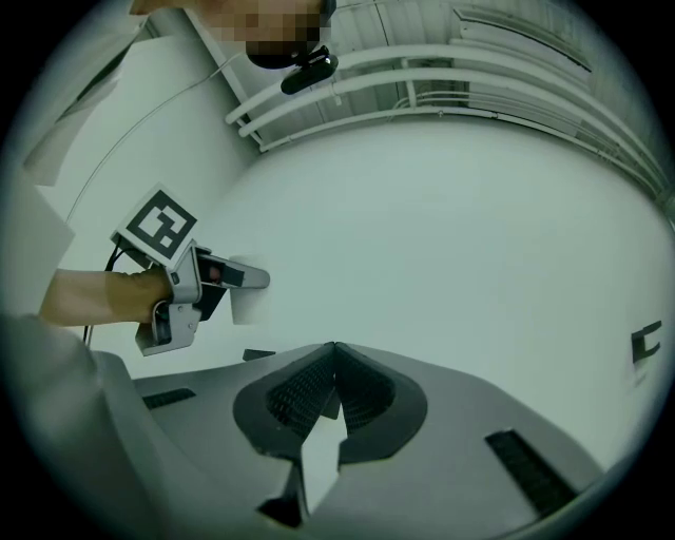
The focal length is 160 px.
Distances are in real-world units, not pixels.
**Question:** Work out how far point (416, 176) is from point (432, 240). No need to be exact.
**Answer:** Around 274 millimetres, point to point.

**Question:** How much distance separates the camera from point (219, 342)? No need to be exact.
**Answer:** The camera is 388 millimetres from point (219, 342).

**Question:** Give the depth of point (416, 176) relative to the camera. No need to be exact.
**Answer:** About 447 millimetres.

**Question:** How far from the camera would you say point (217, 294) is? No need to be exact.
**Answer:** Point (217, 294) sits about 180 millimetres away.

